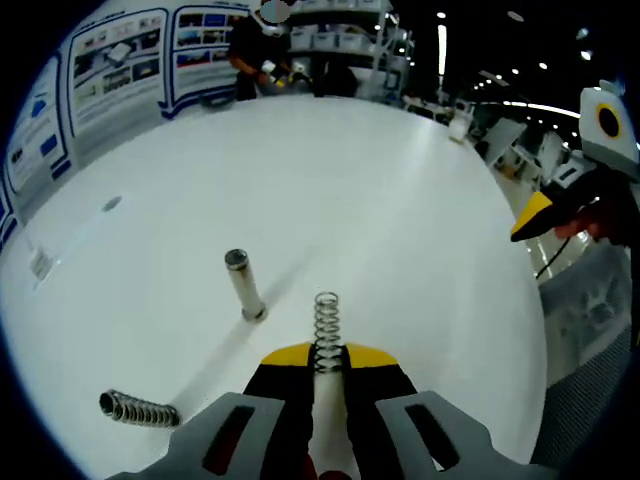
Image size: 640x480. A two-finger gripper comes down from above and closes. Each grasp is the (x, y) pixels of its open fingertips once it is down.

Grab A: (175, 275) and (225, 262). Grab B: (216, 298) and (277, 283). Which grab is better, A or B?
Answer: B

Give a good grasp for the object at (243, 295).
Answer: [[199, 297], [298, 286]]

